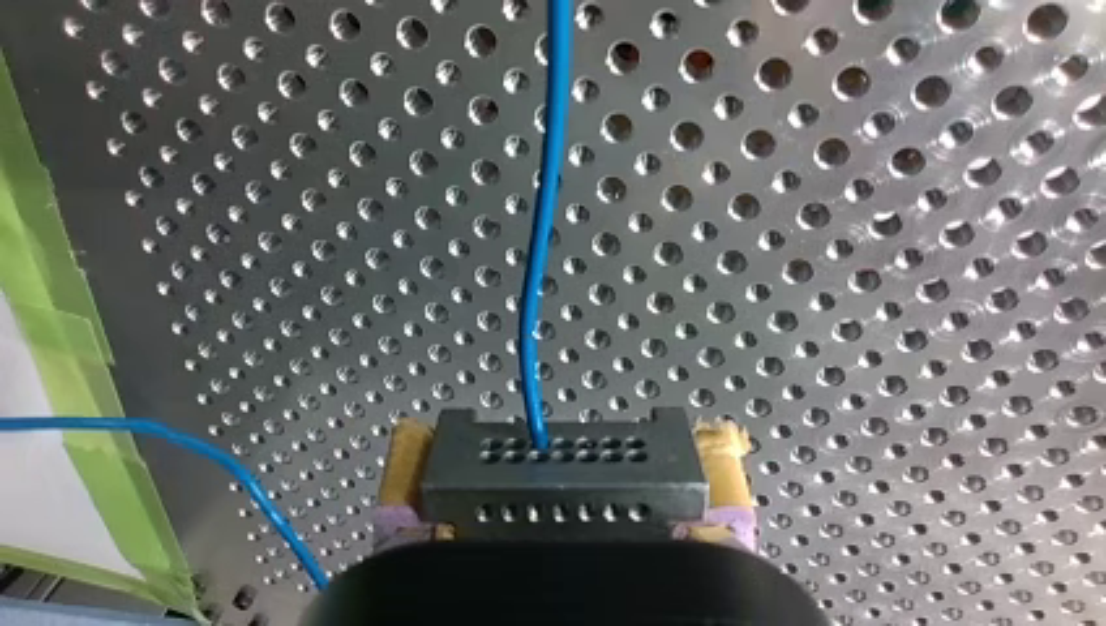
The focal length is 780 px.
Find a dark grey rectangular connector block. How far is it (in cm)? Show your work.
Pixel: (616, 481)
Edges: (426, 474), (702, 474)
Apparent size = 702 - 426 = 276 px
Real size ~ 4.0 cm
Depth = focal length * real size / apparent size = 780 * 4.0 / 276 = 11.3 cm
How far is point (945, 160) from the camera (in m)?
0.21
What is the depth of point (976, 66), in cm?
19.8
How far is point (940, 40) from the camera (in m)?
0.20
